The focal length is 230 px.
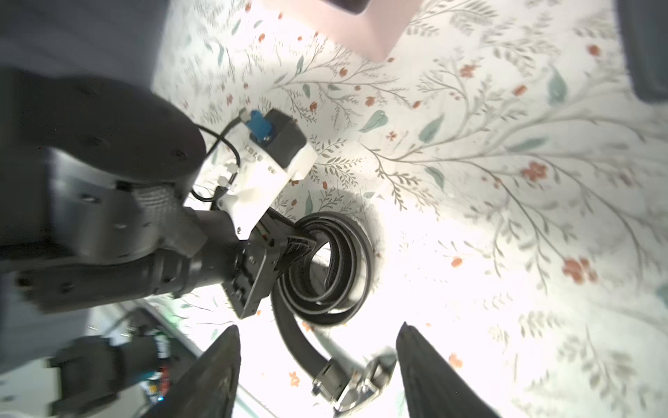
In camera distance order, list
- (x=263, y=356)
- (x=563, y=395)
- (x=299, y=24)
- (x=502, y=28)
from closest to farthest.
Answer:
(x=563, y=395), (x=502, y=28), (x=263, y=356), (x=299, y=24)

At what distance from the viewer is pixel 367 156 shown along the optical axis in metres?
0.27

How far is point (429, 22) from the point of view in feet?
0.84

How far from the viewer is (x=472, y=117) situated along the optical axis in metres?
0.22

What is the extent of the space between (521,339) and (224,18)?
606 mm

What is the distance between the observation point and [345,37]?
276 millimetres

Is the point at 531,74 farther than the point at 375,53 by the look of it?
No

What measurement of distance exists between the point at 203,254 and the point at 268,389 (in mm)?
225

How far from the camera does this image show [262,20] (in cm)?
38.7

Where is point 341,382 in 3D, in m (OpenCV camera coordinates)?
(0.018, 0.167, 0.237)

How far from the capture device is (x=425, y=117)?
9.67 inches

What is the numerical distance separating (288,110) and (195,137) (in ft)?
0.79

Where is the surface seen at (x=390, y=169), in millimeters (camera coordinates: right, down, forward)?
(73, -36, 257)

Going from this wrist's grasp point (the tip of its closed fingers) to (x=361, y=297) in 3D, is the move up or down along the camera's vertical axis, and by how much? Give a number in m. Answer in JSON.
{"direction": "down", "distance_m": 0.037}

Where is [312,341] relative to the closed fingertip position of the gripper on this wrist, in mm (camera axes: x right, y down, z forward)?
(-14, 99, 181)

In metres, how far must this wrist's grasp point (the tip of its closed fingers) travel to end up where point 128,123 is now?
0.12

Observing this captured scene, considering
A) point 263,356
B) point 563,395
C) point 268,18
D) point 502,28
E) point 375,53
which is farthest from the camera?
point 268,18

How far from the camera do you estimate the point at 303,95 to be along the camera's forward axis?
1.074 ft

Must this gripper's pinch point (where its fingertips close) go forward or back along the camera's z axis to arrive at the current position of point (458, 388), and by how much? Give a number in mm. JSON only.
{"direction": "back", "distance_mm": 33}

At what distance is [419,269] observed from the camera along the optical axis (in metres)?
0.23

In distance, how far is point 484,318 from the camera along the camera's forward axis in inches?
7.94

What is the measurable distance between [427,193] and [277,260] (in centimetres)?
15.8

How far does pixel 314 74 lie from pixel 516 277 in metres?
0.31

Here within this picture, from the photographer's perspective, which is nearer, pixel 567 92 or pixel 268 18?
pixel 567 92

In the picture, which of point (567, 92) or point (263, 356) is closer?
point (567, 92)

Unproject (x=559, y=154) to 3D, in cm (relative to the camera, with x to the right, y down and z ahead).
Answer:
(19.3, -3.8, 19.1)

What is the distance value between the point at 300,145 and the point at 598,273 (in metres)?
0.24
